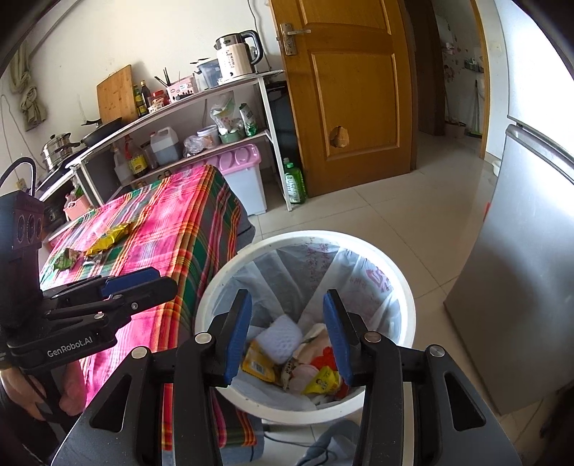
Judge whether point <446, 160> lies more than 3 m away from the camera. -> nope
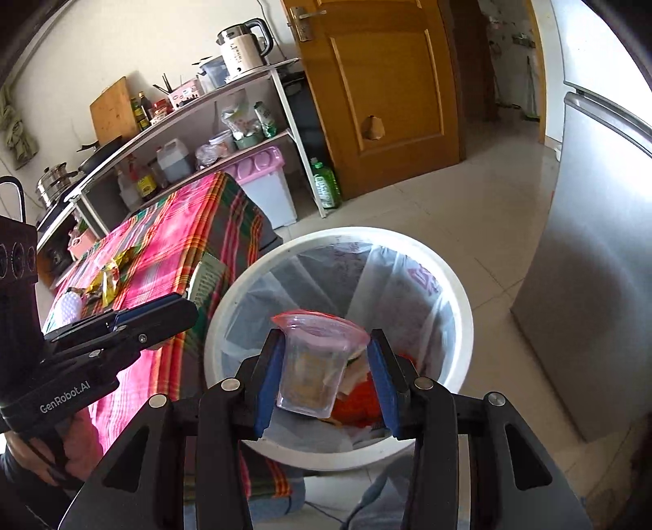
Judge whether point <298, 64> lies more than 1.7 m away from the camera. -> nope
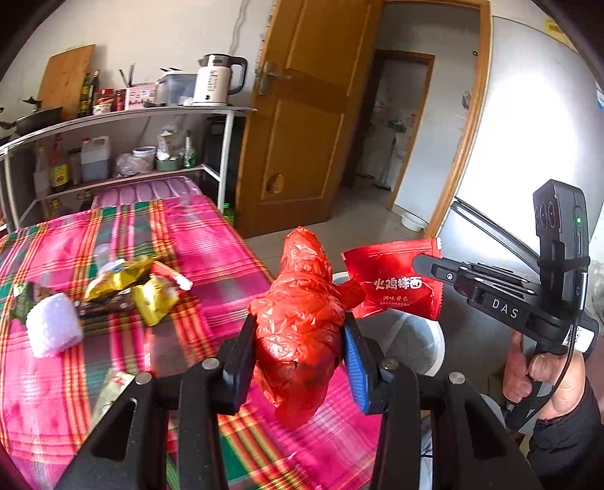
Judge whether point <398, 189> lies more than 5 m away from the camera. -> nope
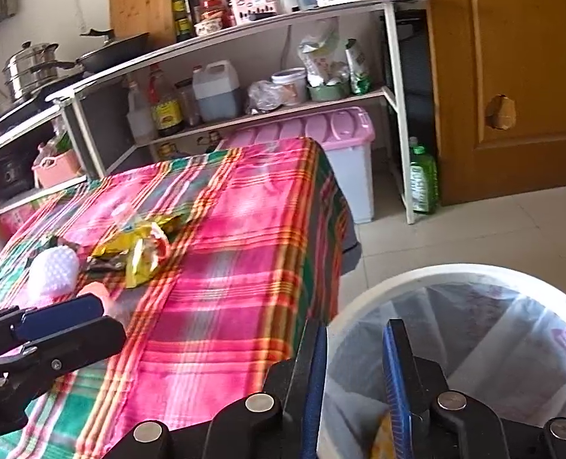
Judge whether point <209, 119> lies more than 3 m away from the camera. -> nope
